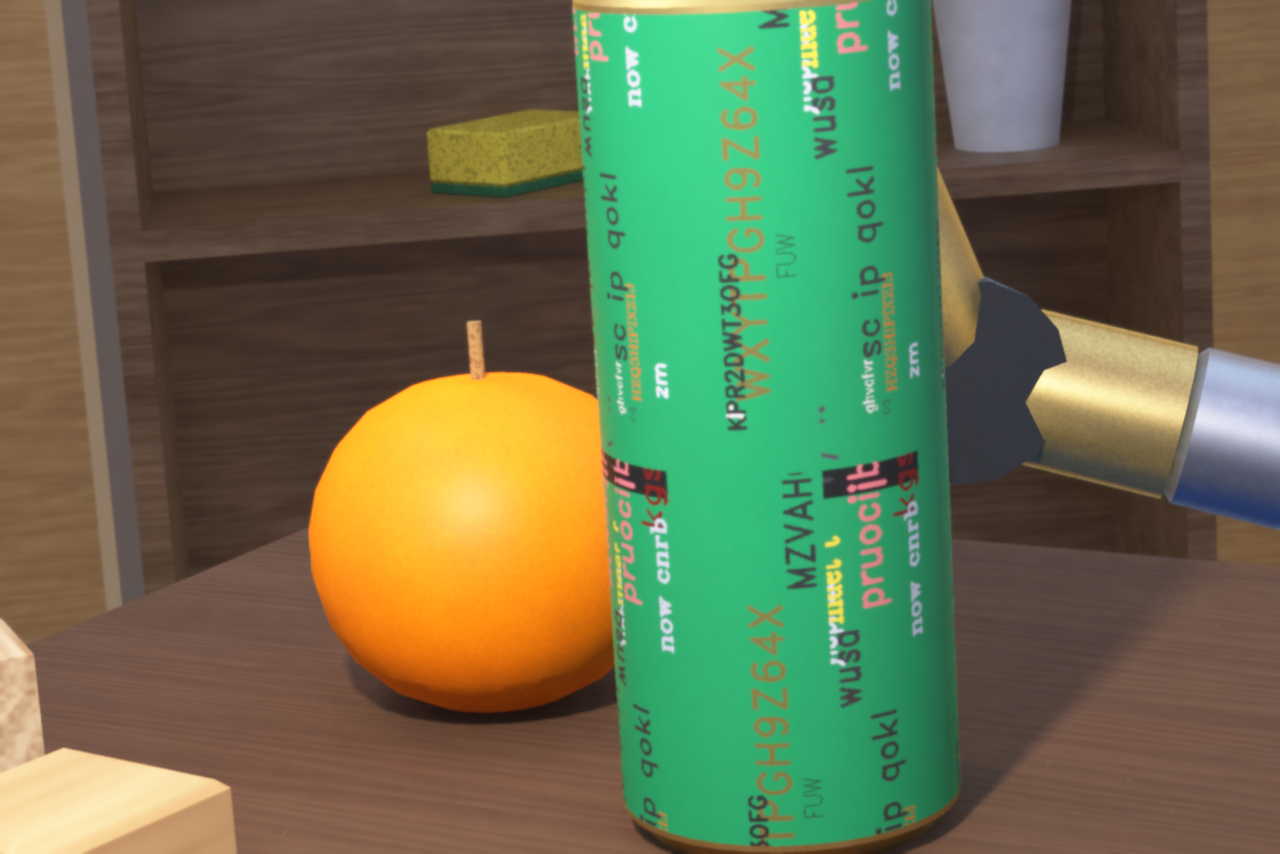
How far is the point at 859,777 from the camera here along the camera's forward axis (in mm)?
448

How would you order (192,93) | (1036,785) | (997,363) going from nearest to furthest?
1. (1036,785)
2. (997,363)
3. (192,93)

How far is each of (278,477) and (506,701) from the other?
129.3 centimetres

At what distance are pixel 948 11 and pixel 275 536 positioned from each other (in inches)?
19.97

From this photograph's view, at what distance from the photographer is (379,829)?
48.1 cm

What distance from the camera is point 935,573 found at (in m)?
0.453

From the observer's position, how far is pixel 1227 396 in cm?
82.2

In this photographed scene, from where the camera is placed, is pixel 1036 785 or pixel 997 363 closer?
pixel 1036 785

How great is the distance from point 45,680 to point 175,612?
1.82 inches

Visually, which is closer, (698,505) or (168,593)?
(698,505)

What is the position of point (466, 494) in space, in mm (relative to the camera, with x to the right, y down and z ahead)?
(-29, 11, 507)

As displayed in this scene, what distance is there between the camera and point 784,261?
0.430 metres

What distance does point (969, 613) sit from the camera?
0.579 meters

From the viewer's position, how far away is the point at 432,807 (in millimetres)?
490

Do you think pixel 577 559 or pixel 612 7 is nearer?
pixel 612 7

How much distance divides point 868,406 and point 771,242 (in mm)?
29

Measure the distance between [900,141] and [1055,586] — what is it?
0.180 metres

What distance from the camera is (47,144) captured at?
2.690 metres

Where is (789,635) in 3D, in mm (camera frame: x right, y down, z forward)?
(22, 31, 442)

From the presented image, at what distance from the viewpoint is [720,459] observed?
43.7cm

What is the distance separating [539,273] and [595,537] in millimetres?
1287

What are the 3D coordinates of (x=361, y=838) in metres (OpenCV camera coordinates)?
(-0.044, 0.065, 0.478)

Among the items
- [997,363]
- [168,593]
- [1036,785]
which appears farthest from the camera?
[997,363]
